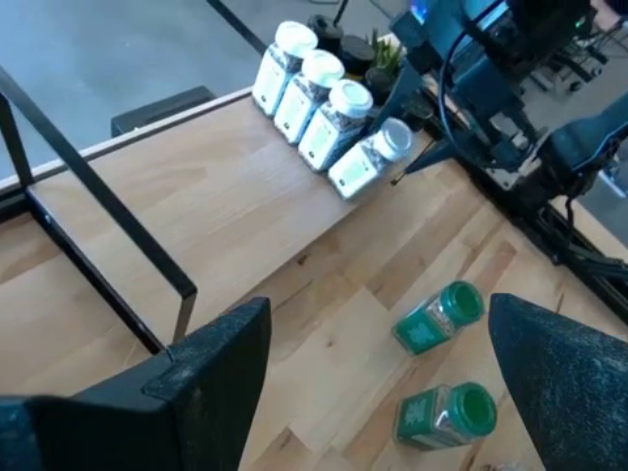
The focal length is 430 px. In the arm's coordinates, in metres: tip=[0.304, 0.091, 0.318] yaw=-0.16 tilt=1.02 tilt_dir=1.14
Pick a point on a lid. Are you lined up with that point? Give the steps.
Lid: at (349, 97)
Where the gripper would land if lowered straight down: (196, 468)
Offset right in the image ≈ 0.071 m
Offset up in the image ≈ 0.324 m
Image right, in the arm's axes = (cos(yaw), sin(yaw)) = (cos(-0.16), sin(-0.16)) = (0.987, -0.159)
Image up, in the arm's axes = (-sin(yaw), cos(yaw)) = (0.159, 0.987)
Move = offset right * image right + offset up * image up = 0.071 * (0.987, -0.159) + 0.324 * (0.159, 0.987) = (0.122, 0.308) m
Goal = tip + move = (0.304, 0.091) + (0.122, 0.308) = (0.426, 0.399) m
Distance to move = sqrt(0.122^2 + 0.308^2) = 0.331 m
Lined up (within 0.02 m)? 0.331 >= 0.02, so no
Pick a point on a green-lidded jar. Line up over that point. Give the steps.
Green-lidded jar: at (448, 414)
Where the gripper would land if lowered straight down: (196, 468)
Offset right in the image ≈ 0.192 m
Offset up in the image ≈ 0.040 m
Image right, in the arm's axes = (cos(yaw), sin(yaw)) = (cos(-0.16), sin(-0.16)) = (0.987, -0.159)
Image up, in the arm's axes = (-sin(yaw), cos(yaw)) = (0.159, 0.987)
Move = offset right * image right + offset up * image up = 0.192 * (0.987, -0.159) + 0.040 * (0.159, 0.987) = (0.196, 0.009) m
Goal = tip + move = (0.304, 0.091) + (0.196, 0.009) = (0.500, 0.100) m
Distance to move = sqrt(0.196^2 + 0.009^2) = 0.196 m
Lined up already (within 0.02 m)? 0.196 >= 0.02, so no
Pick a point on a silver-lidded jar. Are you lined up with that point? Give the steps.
Silver-lidded jar: at (285, 52)
Where the gripper would land if lowered straight down: (196, 468)
Offset right in the image ≈ 0.001 m
Offset up in the image ≈ 0.376 m
Image right, in the arm's axes = (cos(yaw), sin(yaw)) = (cos(-0.16), sin(-0.16)) = (0.987, -0.159)
Image up, in the arm's axes = (-sin(yaw), cos(yaw)) = (0.159, 0.987)
Move = offset right * image right + offset up * image up = 0.001 * (0.987, -0.159) + 0.376 * (0.159, 0.987) = (0.061, 0.371) m
Goal = tip + move = (0.304, 0.091) + (0.061, 0.371) = (0.365, 0.462) m
Distance to move = sqrt(0.061^2 + 0.371^2) = 0.376 m
Lined up (within 0.02 m)? 0.376 >= 0.02, so no
